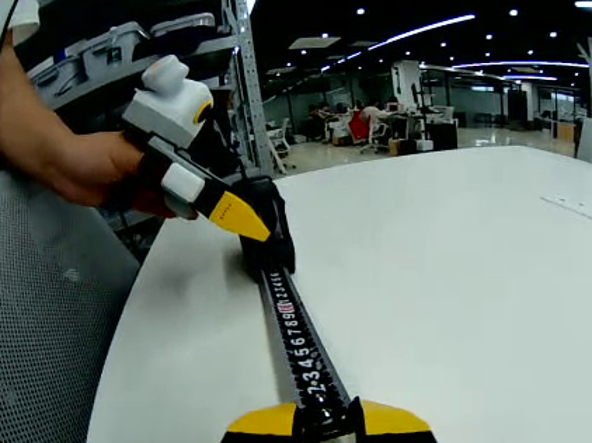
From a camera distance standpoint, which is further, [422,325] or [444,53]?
[444,53]

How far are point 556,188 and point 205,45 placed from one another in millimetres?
1113

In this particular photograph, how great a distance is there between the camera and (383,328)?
0.586 feet

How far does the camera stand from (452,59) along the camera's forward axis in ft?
17.097

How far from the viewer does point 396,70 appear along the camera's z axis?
5.434 m

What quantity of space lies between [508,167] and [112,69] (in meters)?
1.268

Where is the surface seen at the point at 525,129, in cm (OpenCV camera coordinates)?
(474.8, -220.0, 473.8)

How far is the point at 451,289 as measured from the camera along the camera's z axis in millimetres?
201

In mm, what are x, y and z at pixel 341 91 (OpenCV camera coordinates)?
(903, -2834, 5946)

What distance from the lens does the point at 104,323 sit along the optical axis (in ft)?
0.805

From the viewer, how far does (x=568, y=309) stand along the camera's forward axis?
14.1 centimetres

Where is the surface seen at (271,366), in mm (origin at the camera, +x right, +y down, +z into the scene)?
(-17, 88, 165)

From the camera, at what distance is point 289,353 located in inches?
5.60

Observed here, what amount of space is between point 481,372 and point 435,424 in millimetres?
44

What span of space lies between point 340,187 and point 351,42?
5.891 m

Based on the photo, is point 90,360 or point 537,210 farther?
point 537,210

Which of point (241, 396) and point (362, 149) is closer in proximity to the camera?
point (241, 396)

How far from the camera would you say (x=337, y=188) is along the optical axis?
527 millimetres

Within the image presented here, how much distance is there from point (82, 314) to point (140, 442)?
0.516 feet

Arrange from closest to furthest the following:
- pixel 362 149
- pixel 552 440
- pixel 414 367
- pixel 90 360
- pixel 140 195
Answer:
1. pixel 552 440
2. pixel 414 367
3. pixel 90 360
4. pixel 140 195
5. pixel 362 149

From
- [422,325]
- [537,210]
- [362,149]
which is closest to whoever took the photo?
[422,325]

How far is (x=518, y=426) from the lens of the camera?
0.278ft

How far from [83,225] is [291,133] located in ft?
20.070
